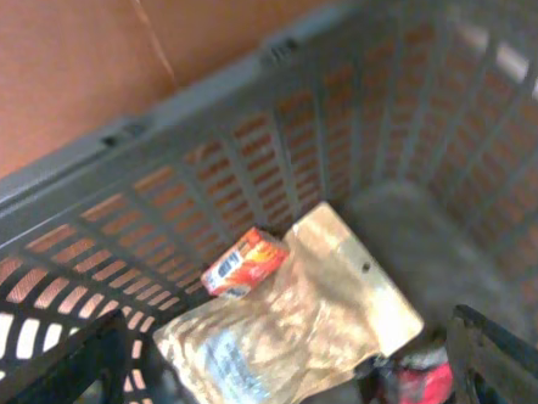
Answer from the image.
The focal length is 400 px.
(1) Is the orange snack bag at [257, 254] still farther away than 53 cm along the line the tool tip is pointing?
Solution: no
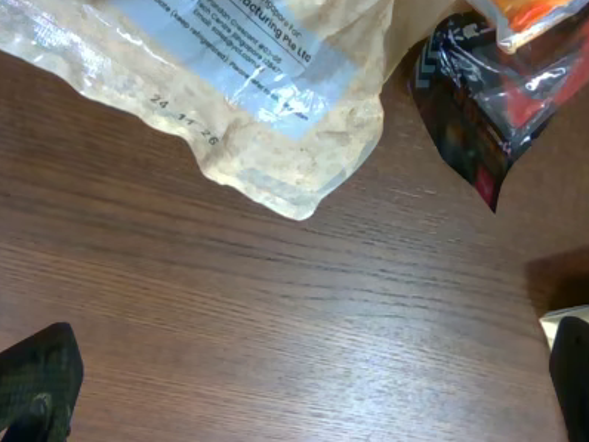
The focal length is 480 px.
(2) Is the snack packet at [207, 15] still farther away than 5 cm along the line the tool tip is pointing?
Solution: yes
